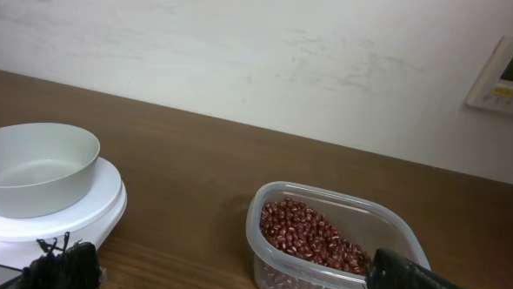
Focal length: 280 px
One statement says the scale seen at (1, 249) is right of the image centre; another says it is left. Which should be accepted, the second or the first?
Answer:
the second
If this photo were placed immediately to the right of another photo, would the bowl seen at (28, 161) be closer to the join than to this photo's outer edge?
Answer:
yes
